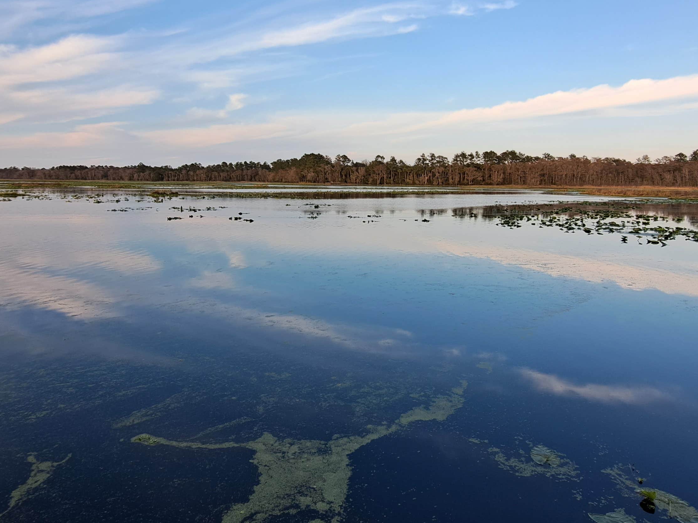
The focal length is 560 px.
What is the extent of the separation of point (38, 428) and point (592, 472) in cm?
588

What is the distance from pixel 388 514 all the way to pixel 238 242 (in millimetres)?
18678

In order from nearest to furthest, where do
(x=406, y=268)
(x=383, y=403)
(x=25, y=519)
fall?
1. (x=25, y=519)
2. (x=383, y=403)
3. (x=406, y=268)

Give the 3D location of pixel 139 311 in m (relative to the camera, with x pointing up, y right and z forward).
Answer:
(-0.99, -4.31, 11.68)

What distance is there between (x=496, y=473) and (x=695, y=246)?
69.9 ft

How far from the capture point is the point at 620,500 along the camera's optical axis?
209 inches

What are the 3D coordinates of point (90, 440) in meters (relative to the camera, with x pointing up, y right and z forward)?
(-1.89, -2.76, 6.19)

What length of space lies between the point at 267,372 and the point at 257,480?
2897mm

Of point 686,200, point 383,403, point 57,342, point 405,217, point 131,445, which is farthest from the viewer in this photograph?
point 686,200

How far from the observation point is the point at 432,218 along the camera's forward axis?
36.6 m

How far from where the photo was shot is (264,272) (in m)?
16.2

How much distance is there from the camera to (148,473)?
559 centimetres

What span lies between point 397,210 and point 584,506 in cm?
3991

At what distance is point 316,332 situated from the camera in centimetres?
1041

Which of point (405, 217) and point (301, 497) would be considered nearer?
point (301, 497)

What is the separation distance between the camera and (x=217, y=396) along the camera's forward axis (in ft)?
24.6

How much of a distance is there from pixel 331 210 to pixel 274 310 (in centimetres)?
3137

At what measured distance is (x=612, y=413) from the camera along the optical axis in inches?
282

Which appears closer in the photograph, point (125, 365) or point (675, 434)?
point (675, 434)

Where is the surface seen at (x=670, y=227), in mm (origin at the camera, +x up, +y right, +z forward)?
(1923, 17405, 30697)

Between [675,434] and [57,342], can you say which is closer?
[675,434]

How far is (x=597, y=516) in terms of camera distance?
16.5 ft

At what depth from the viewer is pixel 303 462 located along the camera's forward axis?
591 cm
